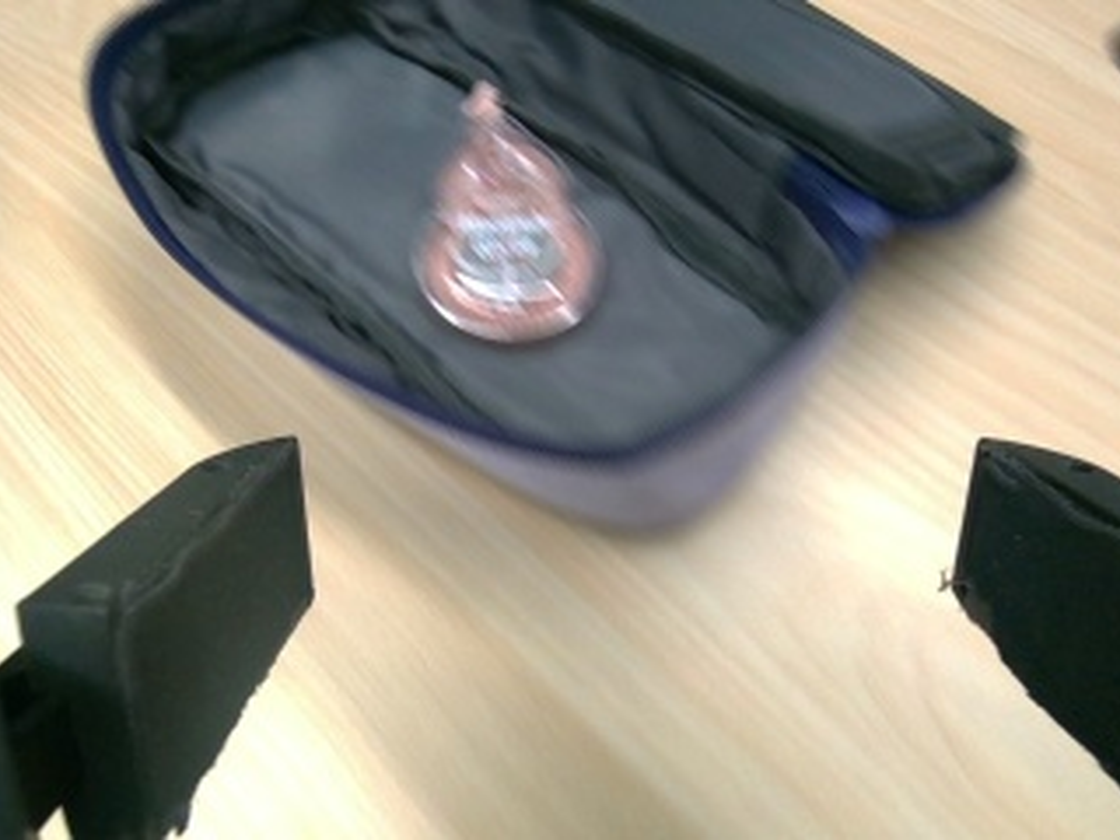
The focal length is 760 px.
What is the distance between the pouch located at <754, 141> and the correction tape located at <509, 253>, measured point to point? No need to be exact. roughly 8 centimetres
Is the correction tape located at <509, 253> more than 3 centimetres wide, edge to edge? yes
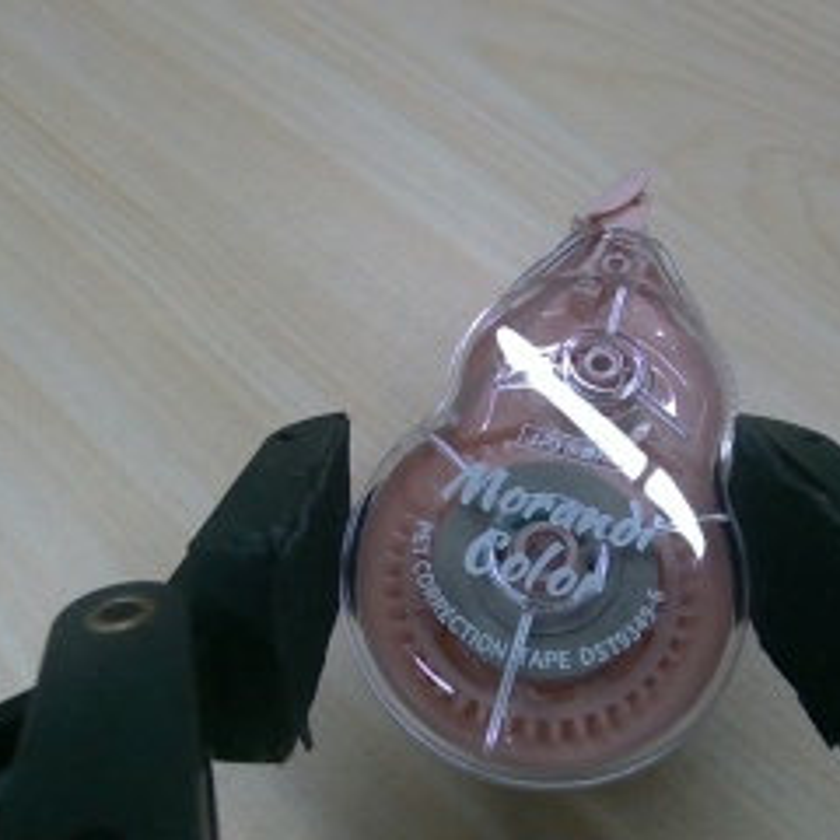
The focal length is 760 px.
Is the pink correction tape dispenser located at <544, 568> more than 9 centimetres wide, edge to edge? no
